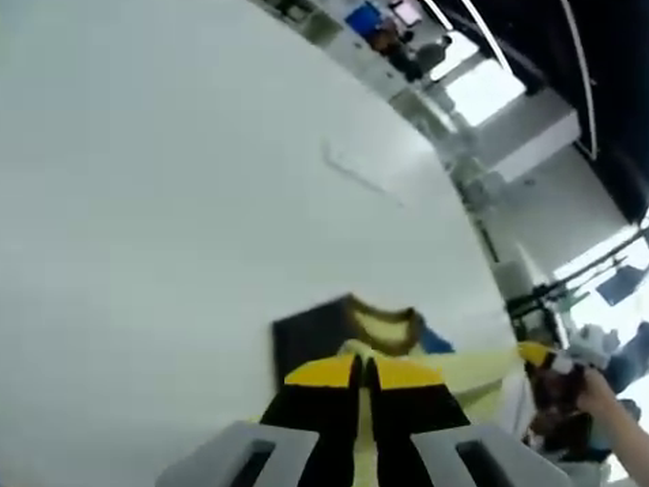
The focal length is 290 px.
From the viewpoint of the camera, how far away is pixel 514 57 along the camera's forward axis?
3624mm

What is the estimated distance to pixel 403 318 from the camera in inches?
14.54

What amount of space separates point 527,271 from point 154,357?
2.469 meters

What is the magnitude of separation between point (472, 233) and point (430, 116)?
231.8 cm

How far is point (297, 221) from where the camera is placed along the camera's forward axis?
33.2 centimetres

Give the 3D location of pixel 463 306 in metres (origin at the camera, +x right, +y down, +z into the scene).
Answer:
(0.288, 0.136, 0.547)

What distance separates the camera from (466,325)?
20.13 inches

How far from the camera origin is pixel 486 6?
119.24 inches

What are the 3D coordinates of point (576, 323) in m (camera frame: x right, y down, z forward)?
(3.437, 1.173, 2.759)

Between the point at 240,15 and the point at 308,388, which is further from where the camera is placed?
the point at 240,15

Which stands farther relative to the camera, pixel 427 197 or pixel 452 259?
pixel 427 197

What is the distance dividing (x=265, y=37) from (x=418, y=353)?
2.364 ft

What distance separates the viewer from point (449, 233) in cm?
71.7

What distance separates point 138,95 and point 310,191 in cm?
25.6

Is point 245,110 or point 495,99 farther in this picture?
point 495,99

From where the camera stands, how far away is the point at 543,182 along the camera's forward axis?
154.62 inches

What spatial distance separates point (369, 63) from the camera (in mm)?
1980

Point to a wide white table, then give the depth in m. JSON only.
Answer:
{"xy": [159, 187], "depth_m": 0.225}
